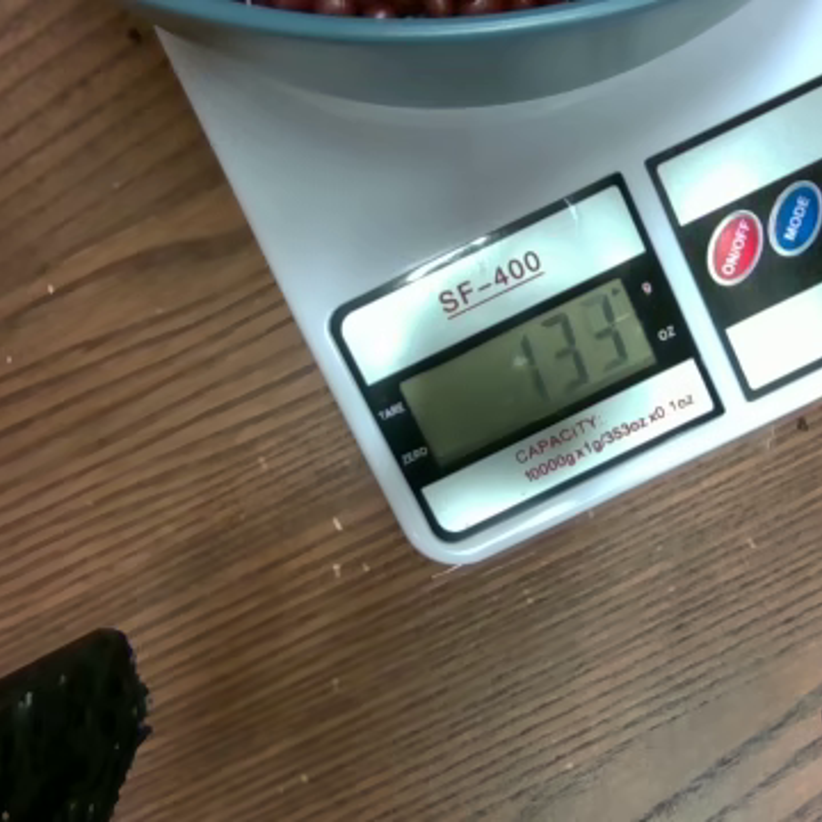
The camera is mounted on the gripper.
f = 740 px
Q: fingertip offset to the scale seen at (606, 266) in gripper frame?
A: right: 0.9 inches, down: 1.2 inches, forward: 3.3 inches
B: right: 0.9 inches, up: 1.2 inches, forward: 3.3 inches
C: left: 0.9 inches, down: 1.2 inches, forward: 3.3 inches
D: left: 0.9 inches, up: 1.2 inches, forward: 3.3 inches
B
